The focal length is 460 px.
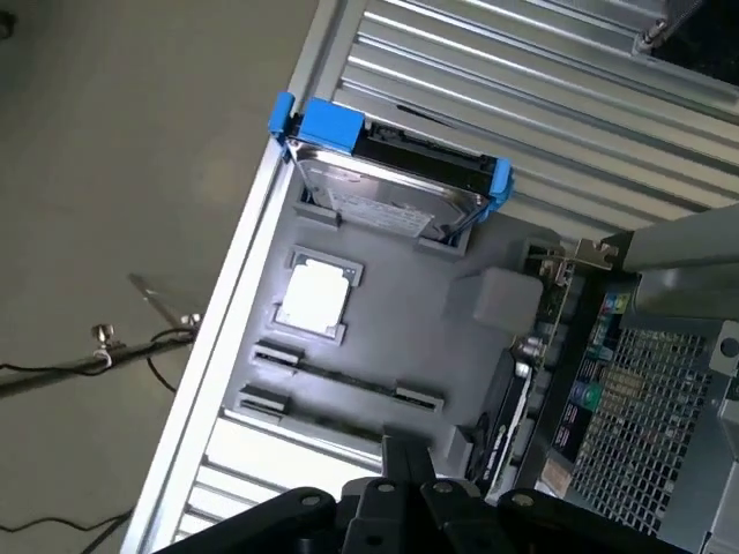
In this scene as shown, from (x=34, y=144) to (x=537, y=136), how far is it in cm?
141.7

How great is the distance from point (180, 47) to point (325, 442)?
129.1 cm

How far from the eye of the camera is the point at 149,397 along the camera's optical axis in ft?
3.903

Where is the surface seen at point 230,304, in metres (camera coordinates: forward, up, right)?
(0.363, -0.017, -0.110)

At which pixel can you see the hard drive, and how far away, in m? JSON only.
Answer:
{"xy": [387, 192], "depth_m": 0.229}

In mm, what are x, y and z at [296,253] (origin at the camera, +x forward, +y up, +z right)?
(342, 22, -54)

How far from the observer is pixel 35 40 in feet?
4.183

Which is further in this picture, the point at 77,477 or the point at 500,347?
the point at 77,477

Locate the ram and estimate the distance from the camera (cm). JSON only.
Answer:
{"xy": [348, 379], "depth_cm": 34.1}

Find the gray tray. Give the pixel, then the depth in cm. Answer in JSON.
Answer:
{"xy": [427, 346], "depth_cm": 34.9}

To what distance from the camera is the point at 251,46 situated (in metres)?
1.251

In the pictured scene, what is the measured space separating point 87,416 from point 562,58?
1338mm

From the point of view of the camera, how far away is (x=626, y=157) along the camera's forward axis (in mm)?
367

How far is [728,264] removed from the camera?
233 mm

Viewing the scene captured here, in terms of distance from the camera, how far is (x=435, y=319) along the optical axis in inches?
13.78

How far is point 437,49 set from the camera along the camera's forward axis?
0.369 metres

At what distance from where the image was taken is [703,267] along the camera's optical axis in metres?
0.255

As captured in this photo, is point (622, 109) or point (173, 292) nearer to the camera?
point (622, 109)

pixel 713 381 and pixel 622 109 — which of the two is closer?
pixel 713 381

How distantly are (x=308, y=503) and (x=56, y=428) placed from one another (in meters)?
1.407
